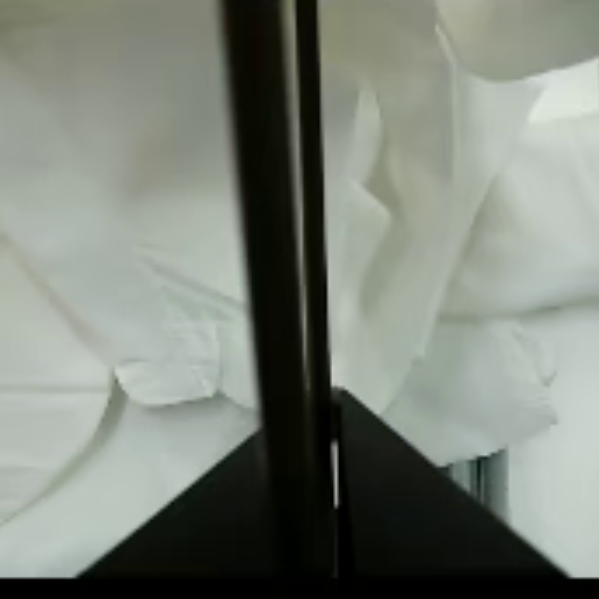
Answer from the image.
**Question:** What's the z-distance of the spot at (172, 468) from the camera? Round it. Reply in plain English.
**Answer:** 11 in, roughly.

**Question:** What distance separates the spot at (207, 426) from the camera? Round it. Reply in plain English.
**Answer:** Somewhere near 11 in.

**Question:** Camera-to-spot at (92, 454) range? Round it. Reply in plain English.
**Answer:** 11 in.

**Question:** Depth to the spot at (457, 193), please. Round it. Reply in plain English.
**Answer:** The camera is 12 in from the spot at (457, 193).

